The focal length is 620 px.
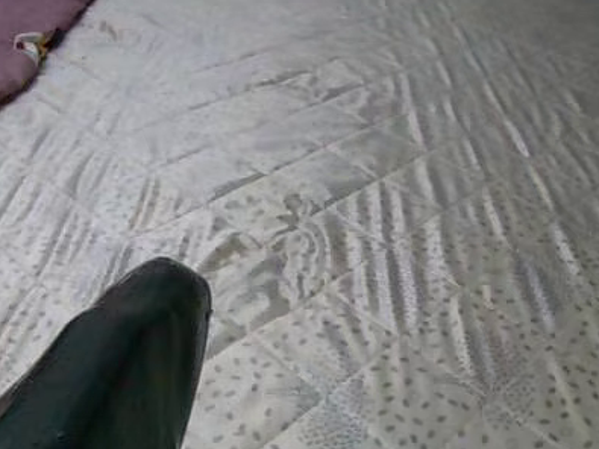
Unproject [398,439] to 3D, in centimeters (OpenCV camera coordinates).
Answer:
(7.9, 17.2, 48.0)

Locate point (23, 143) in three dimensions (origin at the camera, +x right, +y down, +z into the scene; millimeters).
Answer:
(-342, -99, 816)

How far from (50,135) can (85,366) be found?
825 millimetres

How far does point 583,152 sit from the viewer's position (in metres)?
0.835

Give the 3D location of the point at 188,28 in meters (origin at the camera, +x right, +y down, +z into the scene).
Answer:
(-0.188, -0.338, 1.118)

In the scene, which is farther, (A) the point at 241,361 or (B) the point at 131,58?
(B) the point at 131,58

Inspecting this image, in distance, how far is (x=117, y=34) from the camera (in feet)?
3.557

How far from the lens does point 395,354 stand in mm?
549

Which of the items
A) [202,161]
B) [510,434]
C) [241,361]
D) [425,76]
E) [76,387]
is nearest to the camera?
[76,387]

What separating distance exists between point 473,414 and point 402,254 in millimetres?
208

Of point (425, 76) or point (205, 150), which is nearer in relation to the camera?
point (205, 150)

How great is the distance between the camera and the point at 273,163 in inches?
31.09

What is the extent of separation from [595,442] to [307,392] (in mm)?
242

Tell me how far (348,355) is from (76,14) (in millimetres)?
857

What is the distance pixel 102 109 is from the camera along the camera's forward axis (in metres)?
0.886

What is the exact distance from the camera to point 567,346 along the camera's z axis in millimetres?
556

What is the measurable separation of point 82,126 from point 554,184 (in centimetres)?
61.8

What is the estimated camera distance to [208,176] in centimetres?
76.3

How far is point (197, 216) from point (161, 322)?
0.631 metres

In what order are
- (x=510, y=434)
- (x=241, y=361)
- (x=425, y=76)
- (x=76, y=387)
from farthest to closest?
(x=425, y=76) > (x=241, y=361) > (x=510, y=434) > (x=76, y=387)

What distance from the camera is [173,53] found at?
1033 millimetres

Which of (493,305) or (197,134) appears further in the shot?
(197,134)

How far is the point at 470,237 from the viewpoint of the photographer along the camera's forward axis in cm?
68.3
